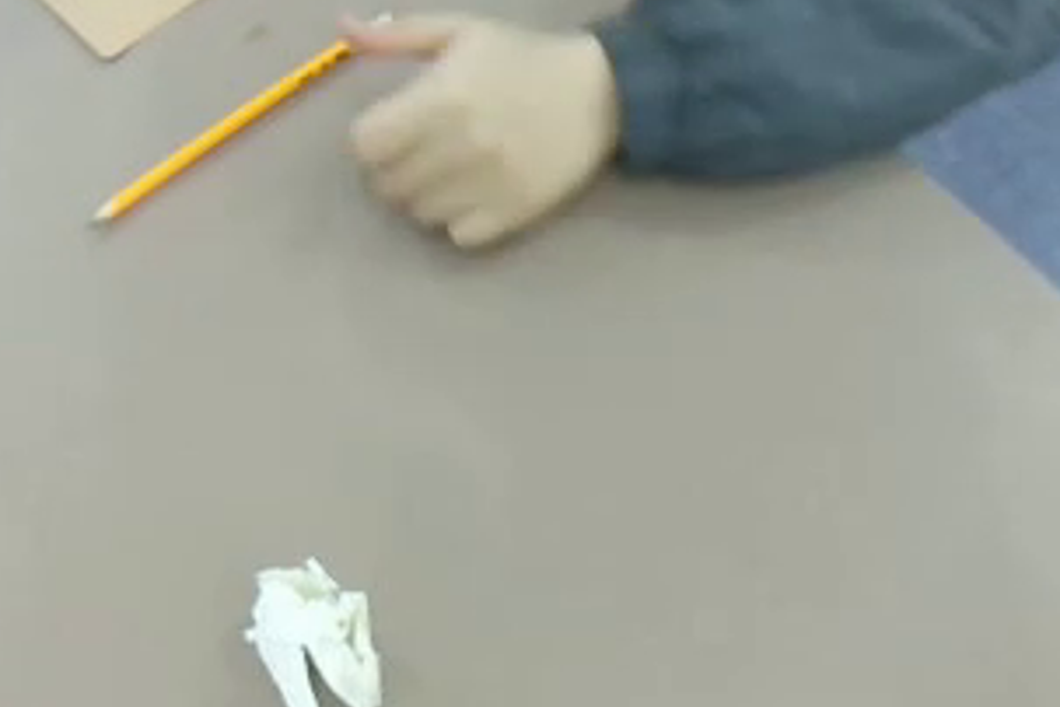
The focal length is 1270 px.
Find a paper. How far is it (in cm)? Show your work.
Position in the image: (306, 624)
Opposite edges: (261, 656), (370, 632)
Span in pixels = √((370 − 261)² + (656 − 632)²) = 112 px
Physical span ≈ 4.3 cm
Distance from the camera = focal length × physical span / span in pixels = 1270 × 4.3 / 112 = 48.8 cm
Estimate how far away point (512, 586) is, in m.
0.508
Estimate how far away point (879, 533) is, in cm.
52.3
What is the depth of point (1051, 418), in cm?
54.6
